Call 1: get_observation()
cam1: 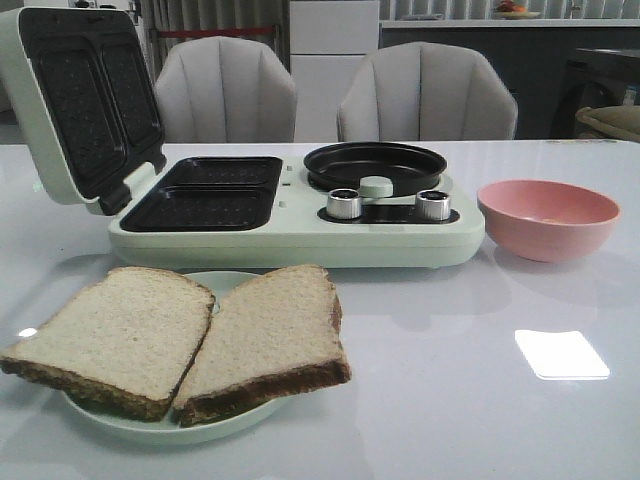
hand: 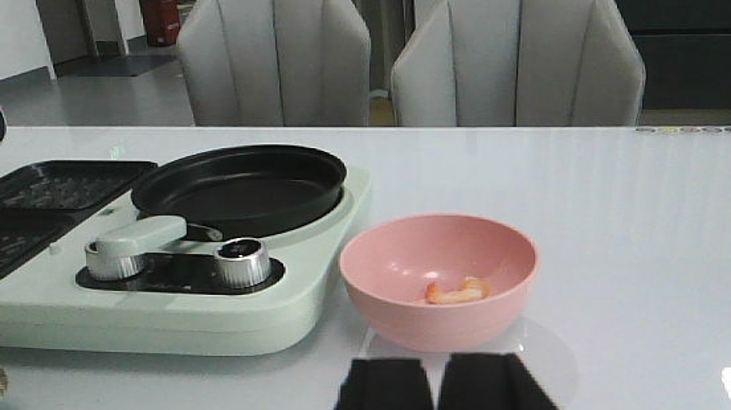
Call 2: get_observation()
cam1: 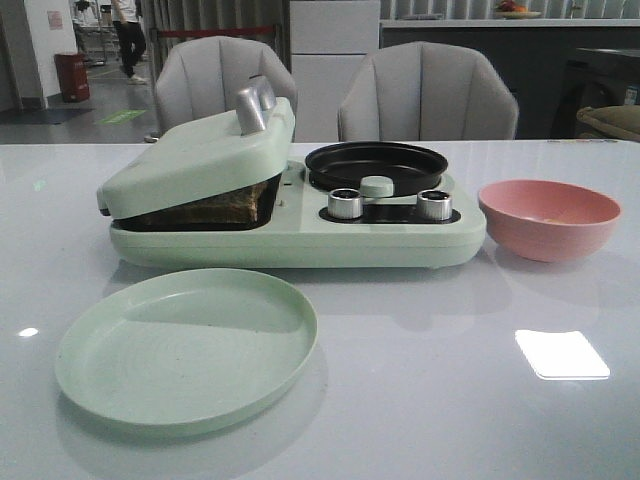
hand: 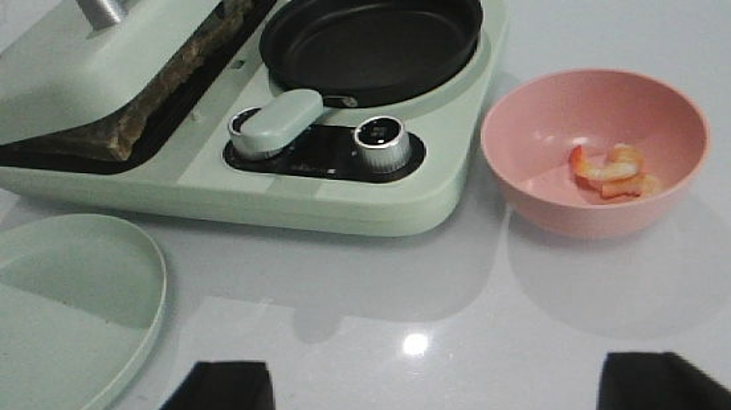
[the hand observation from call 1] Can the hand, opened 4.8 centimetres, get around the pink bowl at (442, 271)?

no

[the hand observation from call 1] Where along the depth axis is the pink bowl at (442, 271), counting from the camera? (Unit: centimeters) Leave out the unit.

48.3

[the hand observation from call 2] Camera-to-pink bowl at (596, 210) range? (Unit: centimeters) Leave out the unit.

35.0

